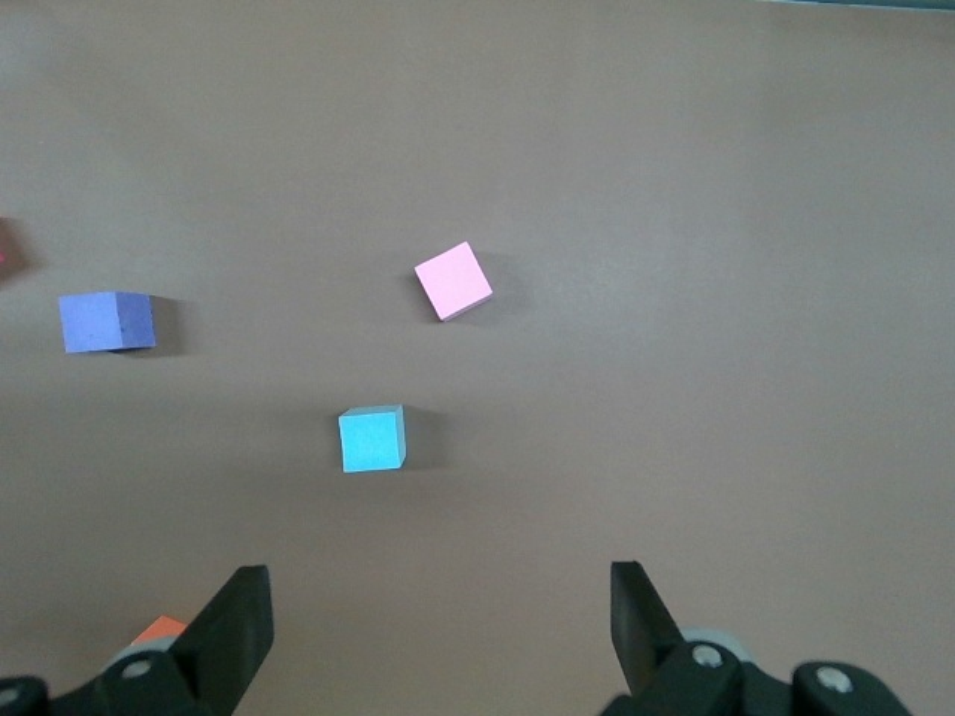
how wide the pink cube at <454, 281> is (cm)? 5.9
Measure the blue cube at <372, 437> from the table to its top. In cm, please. 6.6
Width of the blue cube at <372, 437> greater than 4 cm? yes
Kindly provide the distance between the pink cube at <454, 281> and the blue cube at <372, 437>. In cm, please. 18.0
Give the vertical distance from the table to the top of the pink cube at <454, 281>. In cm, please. 5.2
